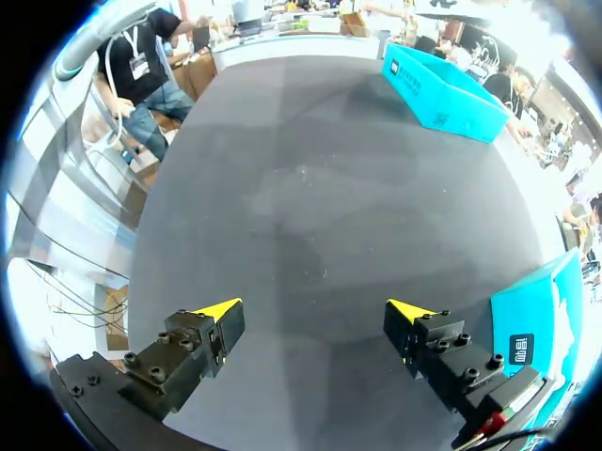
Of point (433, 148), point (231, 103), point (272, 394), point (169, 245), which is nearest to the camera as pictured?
point (272, 394)

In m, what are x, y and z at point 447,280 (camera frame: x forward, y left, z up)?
(0.247, -0.204, -0.076)

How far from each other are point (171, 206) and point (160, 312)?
0.630 ft

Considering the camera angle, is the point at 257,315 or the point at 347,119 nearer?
the point at 257,315

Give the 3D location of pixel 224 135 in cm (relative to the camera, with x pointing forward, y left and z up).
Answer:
(36.9, 20.0, 21.2)

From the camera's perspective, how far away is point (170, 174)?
1.083ft

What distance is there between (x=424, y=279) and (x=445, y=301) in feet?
0.168

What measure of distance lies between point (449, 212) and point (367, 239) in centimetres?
17.3

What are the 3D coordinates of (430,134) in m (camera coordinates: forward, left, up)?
(0.382, -0.283, 0.236)

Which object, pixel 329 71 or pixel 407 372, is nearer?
pixel 407 372

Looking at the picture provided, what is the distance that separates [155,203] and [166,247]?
115 millimetres

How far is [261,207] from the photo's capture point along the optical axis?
29.5 centimetres

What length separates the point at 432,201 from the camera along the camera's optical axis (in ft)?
0.992

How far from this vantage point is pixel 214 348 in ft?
0.218

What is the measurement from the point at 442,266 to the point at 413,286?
64 millimetres

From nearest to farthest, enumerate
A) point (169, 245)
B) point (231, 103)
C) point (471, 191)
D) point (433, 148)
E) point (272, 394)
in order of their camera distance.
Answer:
point (272, 394) → point (169, 245) → point (471, 191) → point (433, 148) → point (231, 103)

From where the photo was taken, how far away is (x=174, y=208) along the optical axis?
0.970ft

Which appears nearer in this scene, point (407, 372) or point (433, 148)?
point (407, 372)

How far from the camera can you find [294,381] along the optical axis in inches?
7.75

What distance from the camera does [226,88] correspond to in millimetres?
481

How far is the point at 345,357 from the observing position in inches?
8.28

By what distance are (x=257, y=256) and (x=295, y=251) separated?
0.178 feet

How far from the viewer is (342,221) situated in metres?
0.285
